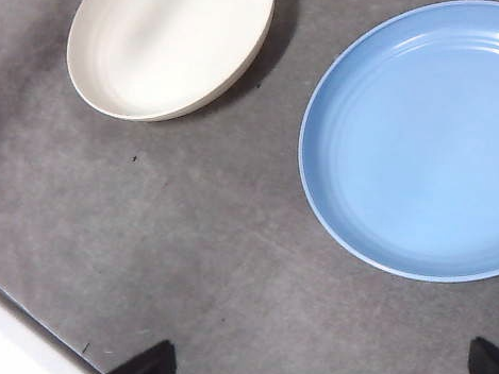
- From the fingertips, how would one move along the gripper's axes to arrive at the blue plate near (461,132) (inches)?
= right 3.7 / up 0.9 / forward 9.0
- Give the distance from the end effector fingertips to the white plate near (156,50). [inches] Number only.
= 15.6
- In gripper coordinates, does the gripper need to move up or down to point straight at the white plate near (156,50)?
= up
